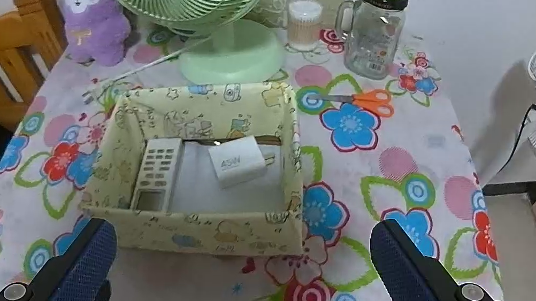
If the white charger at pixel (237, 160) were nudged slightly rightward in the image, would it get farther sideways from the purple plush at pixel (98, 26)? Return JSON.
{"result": "yes"}

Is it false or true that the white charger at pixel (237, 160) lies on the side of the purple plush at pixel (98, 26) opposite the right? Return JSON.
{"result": "false"}

